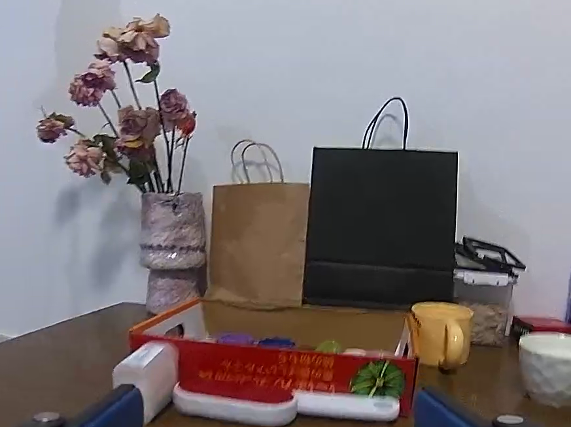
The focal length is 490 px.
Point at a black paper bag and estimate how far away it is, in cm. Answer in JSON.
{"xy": [379, 227], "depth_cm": 80.9}
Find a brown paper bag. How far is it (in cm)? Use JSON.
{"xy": [257, 242], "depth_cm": 91.9}
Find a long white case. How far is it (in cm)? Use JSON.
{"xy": [348, 402], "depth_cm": 49.3}
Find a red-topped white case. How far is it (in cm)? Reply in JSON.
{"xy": [234, 406], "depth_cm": 47.6}
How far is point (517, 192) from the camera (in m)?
0.84
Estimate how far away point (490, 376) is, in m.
0.63
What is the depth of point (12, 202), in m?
1.18
